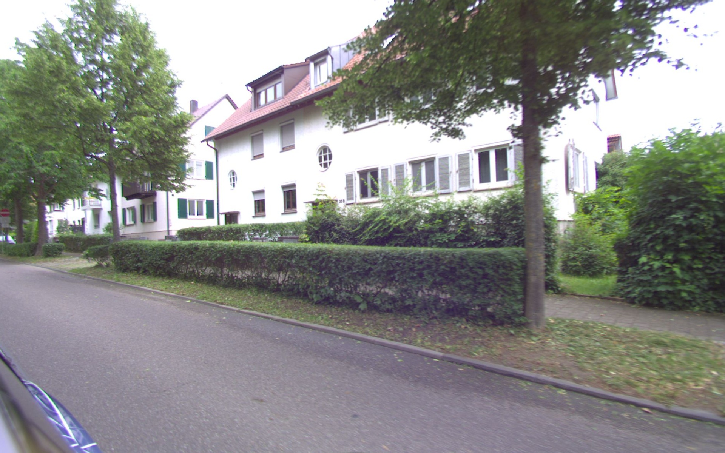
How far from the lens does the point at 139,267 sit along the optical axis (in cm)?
1205

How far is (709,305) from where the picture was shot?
583 centimetres

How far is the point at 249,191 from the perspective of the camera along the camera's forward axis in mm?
19511

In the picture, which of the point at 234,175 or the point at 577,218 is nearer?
the point at 577,218

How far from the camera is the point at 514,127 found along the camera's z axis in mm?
4782

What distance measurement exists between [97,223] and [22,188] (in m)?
17.0

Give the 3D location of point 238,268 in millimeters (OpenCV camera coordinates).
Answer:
(-2678, 954, 8525)

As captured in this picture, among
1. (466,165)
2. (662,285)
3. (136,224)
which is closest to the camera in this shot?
(662,285)

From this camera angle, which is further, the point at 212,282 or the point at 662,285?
the point at 212,282

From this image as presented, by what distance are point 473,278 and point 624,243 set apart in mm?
4185

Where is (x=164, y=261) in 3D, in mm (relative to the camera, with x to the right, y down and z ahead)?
(-5676, 1045, 11128)

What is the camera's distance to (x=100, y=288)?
10.9 m

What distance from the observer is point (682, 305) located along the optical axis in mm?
6017

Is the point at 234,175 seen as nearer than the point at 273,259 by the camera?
No

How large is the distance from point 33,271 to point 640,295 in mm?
21967

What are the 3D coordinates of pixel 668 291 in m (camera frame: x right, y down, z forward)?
(5.04, 1.05, 6.10)

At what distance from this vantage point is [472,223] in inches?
332

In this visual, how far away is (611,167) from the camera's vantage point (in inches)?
576

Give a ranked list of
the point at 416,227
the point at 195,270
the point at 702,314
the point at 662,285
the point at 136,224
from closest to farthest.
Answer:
1. the point at 702,314
2. the point at 662,285
3. the point at 416,227
4. the point at 195,270
5. the point at 136,224

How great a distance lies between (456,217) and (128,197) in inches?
1052

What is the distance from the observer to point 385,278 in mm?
6248

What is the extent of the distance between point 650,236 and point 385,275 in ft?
16.7

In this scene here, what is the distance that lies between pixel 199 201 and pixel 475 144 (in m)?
21.9
